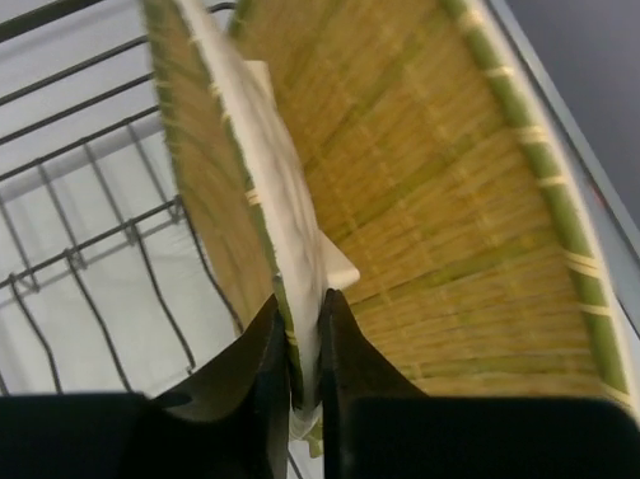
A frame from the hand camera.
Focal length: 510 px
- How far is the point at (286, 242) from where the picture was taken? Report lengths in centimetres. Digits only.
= 11.0
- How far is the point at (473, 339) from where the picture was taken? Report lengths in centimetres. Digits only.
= 16.4
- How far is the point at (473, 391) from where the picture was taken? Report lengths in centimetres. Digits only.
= 17.1
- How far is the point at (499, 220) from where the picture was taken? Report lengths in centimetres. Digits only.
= 14.1
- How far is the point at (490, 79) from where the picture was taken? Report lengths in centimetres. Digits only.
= 12.9
